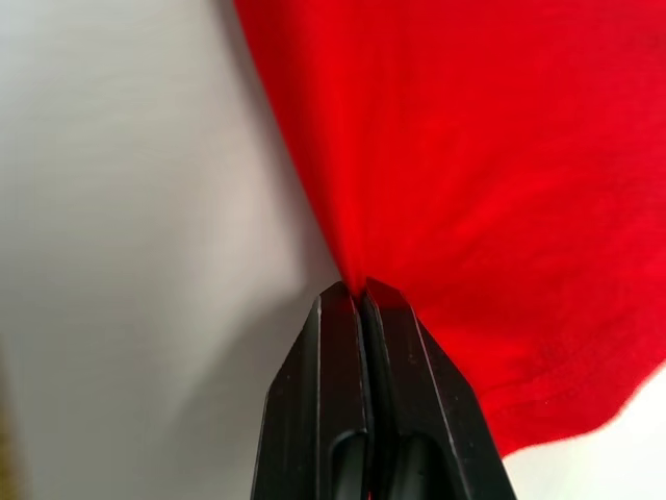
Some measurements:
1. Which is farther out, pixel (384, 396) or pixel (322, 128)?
pixel (322, 128)
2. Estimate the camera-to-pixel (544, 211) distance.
111mm
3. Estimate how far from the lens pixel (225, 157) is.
90mm
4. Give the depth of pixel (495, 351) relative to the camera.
102mm
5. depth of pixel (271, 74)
90mm
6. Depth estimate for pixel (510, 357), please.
103mm
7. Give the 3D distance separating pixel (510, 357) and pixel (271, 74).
90mm
